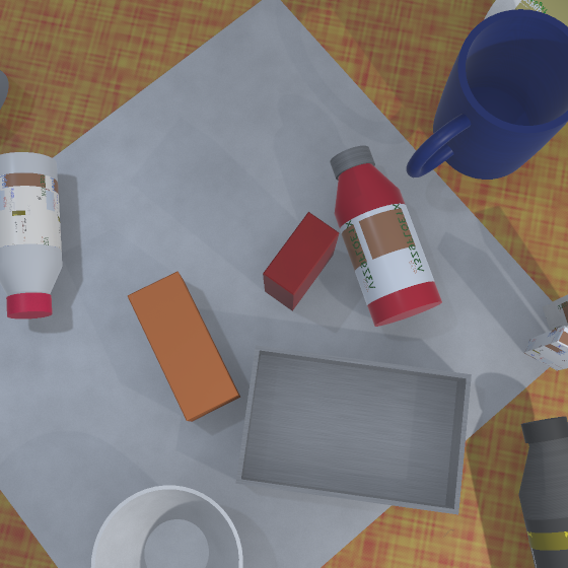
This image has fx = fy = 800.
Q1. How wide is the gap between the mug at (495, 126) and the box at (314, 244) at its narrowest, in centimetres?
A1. 6.7 centimetres.

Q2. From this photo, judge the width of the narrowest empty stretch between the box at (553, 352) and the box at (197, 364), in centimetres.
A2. 20.5 centimetres.

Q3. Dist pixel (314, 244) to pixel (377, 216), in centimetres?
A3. 5.3 centimetres.

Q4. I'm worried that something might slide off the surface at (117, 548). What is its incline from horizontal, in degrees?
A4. 63 degrees.

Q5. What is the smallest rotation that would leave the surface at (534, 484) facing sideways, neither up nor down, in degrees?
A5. 28 degrees.

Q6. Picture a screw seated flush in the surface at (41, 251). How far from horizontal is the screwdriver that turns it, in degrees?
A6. 50 degrees.

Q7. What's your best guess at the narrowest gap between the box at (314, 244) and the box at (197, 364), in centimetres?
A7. 4.9 centimetres.

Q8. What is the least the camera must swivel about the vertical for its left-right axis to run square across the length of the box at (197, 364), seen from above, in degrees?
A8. 28 degrees.

